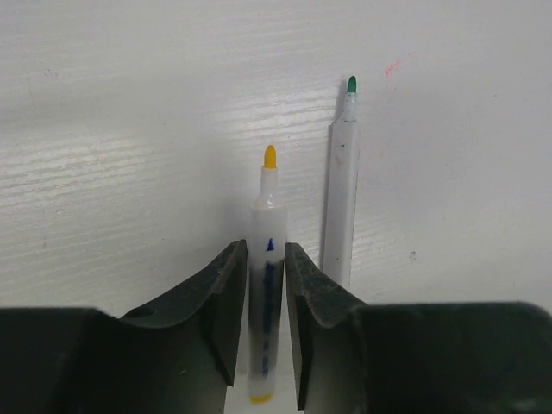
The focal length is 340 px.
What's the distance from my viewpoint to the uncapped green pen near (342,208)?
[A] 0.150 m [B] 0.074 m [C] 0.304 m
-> A
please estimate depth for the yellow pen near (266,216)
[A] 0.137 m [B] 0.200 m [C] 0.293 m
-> A
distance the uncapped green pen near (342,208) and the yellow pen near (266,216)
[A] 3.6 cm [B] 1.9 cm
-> A
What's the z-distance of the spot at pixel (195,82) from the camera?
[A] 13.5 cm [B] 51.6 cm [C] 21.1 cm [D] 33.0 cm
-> A
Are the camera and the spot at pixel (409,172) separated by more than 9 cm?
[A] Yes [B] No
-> A
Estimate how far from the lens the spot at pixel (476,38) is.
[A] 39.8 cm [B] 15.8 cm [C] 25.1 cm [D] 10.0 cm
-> B
